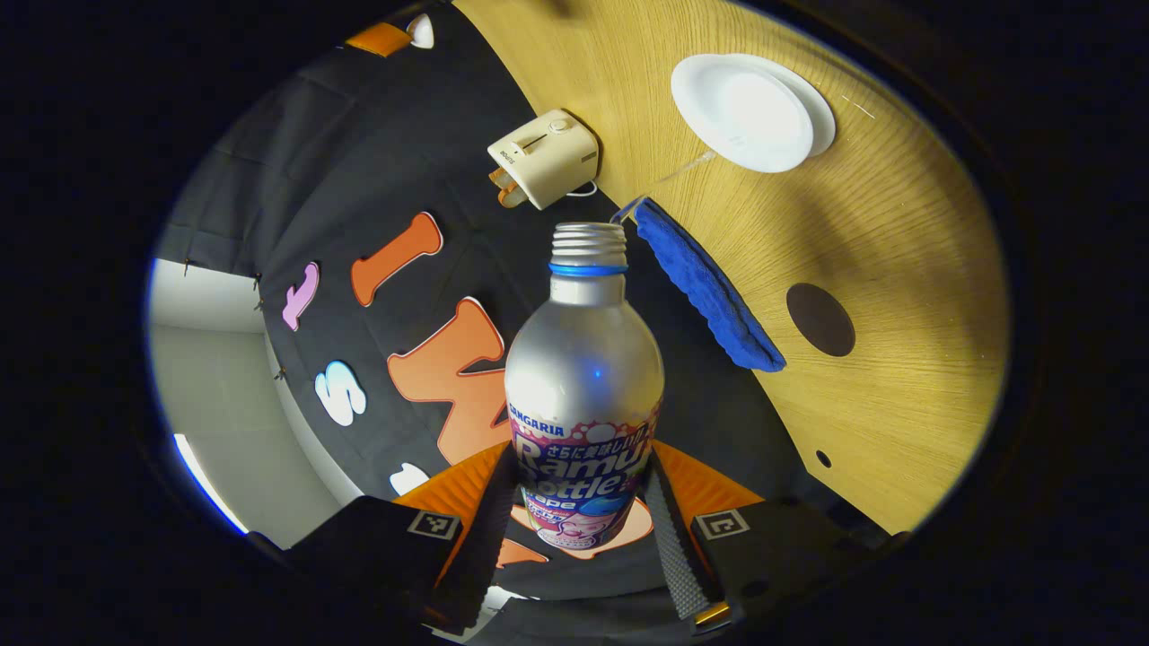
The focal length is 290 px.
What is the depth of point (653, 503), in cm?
9.6
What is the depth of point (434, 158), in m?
0.551
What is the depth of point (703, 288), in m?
0.401
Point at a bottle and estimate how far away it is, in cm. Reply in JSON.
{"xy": [584, 360], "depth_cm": 8.7}
